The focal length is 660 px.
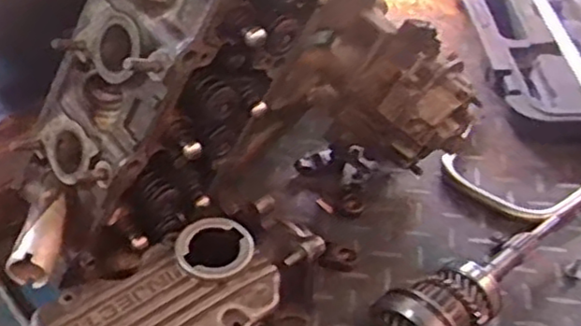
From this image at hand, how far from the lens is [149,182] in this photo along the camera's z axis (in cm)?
49.3

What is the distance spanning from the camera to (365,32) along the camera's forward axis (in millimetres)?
614

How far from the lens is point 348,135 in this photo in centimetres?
66.7

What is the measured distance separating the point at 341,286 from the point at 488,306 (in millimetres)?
119

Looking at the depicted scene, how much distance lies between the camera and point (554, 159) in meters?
0.722

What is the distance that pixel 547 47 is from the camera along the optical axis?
790 millimetres

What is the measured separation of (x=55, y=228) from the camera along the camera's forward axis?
18.16 inches

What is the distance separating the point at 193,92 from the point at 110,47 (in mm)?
67

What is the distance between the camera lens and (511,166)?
71.9 cm

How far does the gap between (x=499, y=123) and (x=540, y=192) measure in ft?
0.309

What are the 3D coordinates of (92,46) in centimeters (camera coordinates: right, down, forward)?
(-14.2, -8.4, 45.1)

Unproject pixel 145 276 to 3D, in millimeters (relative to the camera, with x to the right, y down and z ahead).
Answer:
(-106, 82, 469)

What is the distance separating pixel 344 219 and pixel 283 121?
11.0 cm

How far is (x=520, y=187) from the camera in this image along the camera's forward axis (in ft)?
2.282

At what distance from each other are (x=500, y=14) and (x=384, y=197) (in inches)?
12.30

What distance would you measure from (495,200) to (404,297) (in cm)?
20.5

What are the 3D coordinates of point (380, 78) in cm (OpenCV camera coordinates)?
(7.7, -7.6, 61.4)

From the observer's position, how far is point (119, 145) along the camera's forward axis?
45.5 centimetres
